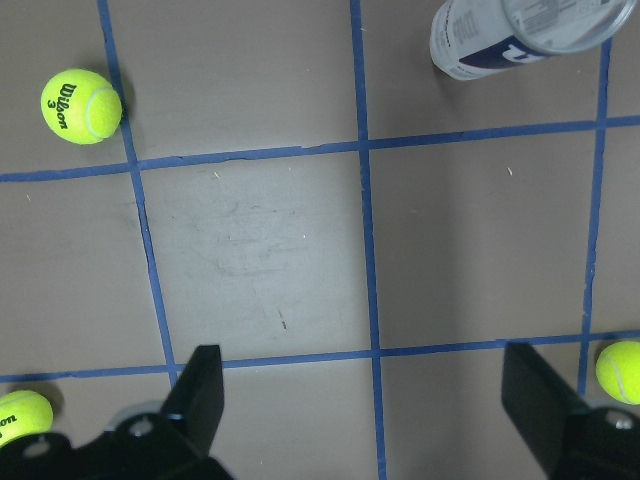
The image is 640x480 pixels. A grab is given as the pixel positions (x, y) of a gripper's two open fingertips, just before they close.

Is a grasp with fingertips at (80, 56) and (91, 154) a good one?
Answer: Yes

